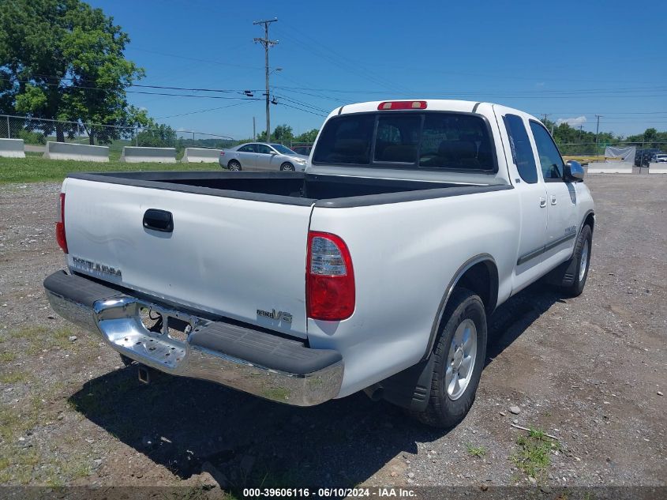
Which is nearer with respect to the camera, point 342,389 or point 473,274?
point 342,389

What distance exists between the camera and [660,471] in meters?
3.14

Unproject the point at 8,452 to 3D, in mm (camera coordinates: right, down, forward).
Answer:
(-1843, 1145, 3062)

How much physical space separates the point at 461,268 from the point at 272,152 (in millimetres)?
21026

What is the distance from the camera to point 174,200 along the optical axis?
2836mm

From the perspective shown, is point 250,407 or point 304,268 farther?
point 250,407

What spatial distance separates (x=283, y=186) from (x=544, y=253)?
2451 millimetres

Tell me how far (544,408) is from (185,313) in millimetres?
2567

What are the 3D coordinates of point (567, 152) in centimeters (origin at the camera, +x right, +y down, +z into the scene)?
(2186, -905, 5041)

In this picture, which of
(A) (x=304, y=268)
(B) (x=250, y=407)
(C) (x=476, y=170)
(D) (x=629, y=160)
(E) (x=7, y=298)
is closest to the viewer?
(A) (x=304, y=268)

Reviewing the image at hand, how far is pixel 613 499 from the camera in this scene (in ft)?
9.45

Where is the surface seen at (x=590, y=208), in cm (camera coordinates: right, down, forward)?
(300, -48, 632)

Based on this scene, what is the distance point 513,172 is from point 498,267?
3.10 ft

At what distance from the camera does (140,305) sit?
3.08m

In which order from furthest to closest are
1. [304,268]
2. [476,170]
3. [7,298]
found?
[7,298], [476,170], [304,268]

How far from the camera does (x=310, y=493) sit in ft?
9.27

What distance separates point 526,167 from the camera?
15.0ft

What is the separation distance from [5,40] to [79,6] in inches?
246

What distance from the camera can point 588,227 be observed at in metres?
6.45

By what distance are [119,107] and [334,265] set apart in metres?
45.3

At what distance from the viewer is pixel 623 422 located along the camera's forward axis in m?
3.67

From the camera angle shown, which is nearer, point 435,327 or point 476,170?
point 435,327

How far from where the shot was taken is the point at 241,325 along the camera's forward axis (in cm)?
271
